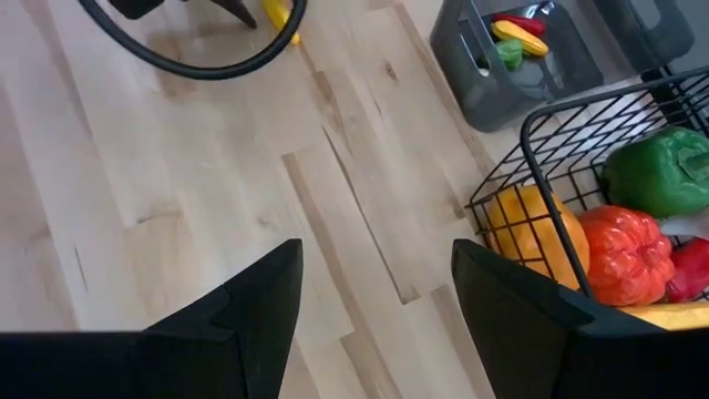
Would someone who claims the green pepper at 656,171 lies left of the image centre be mistaken? yes
Suppose someone pokes the red pepper at 688,283 so it slides left in the picture; does it go away from the centre or toward the centre of the frame? toward the centre
